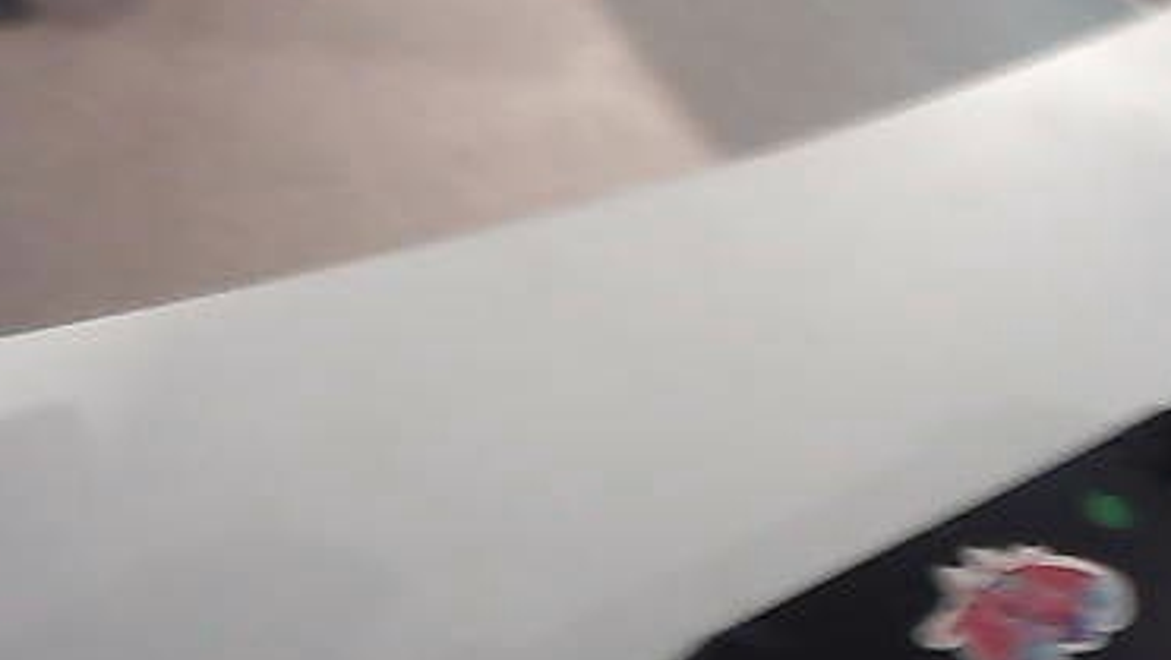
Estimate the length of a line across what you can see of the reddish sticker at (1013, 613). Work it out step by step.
True size ≈ 4.0 cm
Edge pixels: (939, 592), (1109, 642)
Size in pixels = √((1109 − 939)² + (642 − 592)²) = 177 px
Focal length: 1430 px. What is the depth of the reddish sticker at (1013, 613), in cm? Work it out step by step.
Depth = focal length × true size ÷ size in pixels = 1430 × 4.0 ÷ 177 = 32.3 cm
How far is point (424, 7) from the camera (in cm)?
159.5
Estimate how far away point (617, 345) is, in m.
0.403
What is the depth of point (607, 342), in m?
0.404
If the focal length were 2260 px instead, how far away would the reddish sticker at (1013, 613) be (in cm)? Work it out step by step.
Depth = focal length × true size ÷ size in pixels = 2260 × 4.0 ÷ 177 = 51.1 cm
